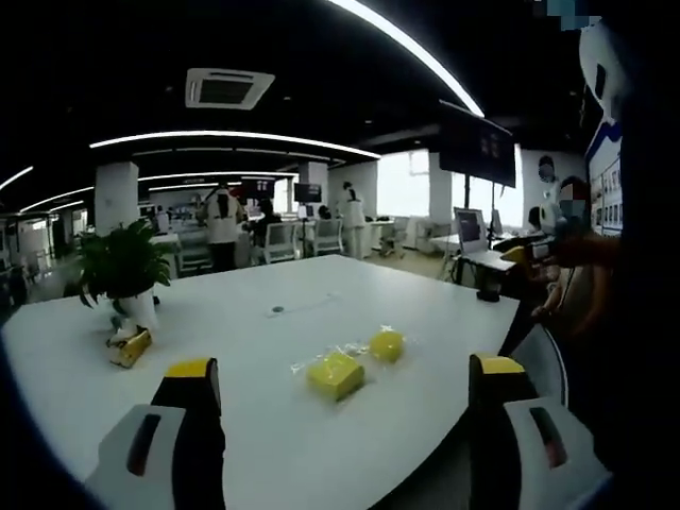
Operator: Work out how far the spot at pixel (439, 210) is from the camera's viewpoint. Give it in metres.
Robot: 4.9m
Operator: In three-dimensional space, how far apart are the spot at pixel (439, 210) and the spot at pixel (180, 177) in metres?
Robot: 6.8m
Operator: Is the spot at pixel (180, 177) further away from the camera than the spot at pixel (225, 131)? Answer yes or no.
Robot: yes
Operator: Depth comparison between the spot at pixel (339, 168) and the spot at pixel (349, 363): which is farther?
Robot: the spot at pixel (339, 168)
